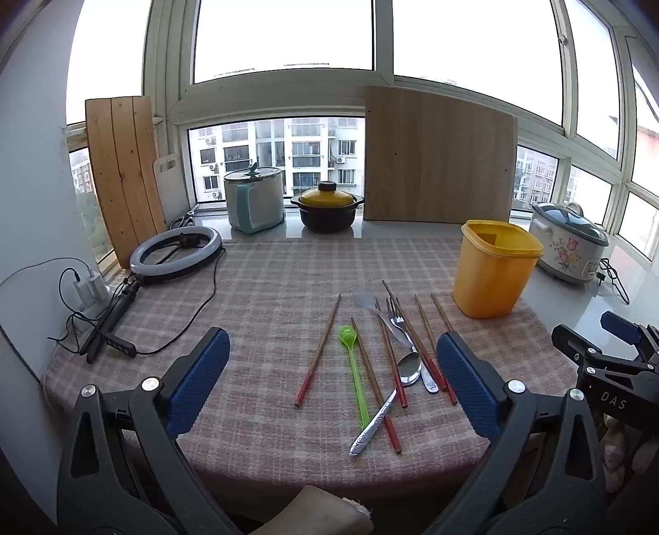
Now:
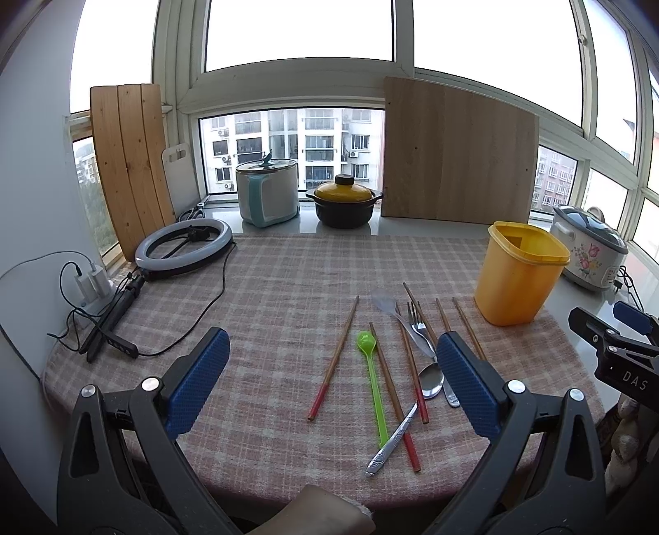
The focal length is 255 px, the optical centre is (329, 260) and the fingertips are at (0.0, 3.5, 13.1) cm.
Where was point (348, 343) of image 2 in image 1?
[331, 336]
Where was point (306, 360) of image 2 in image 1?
[292, 353]
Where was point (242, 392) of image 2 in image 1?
[234, 383]
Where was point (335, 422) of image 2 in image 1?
[320, 407]
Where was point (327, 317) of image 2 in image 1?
[311, 314]
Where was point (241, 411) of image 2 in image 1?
[234, 400]
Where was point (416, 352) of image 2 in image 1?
[395, 343]
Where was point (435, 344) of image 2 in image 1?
[414, 337]
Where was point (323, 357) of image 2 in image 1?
[308, 350]
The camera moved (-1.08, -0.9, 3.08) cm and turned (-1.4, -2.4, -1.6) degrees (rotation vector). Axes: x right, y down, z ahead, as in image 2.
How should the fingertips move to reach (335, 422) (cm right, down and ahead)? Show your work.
In image 1: (320, 407)
Lens distortion: too large to triangulate
Depth ≈ 23.4 cm
Right of the camera ≈ 0.6 cm
Down from the camera ≈ 17.4 cm
Offset = (right, down, depth) - fingertips = (0.6, 17.4, 23.4) - (0.0, 3.5, 13.1) = (0.6, 13.9, 10.3) cm
Between the fingers? no
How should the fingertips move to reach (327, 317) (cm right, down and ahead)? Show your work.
In image 1: (311, 314)
Lens distortion: small
Without the rotation = (311, 314) rotated by (1.4, 2.4, 1.6) degrees = (320, 307)
Disparity in y = 307 - 317 = -10 px
Pixels from centre = 307 - 260 = 47 px
Depth = (focal length × move down - pixels from centre × move ahead) / disparity = (255 × (-0.9) - 47 × 3.08) / (-10) = (-229.5 - 144.76) / (-10) = -374.26 / (-10) = 37.4 cm
Right of the camera ≈ -0.3 cm
Down from the camera ≈ 8.6 cm
Offset = (right, down, depth) - fingertips = (-0.3, 8.6, 37.4) - (0.0, 3.5, 13.1) = (-0.3, 5.1, 24.3) cm
Between the fingers? no
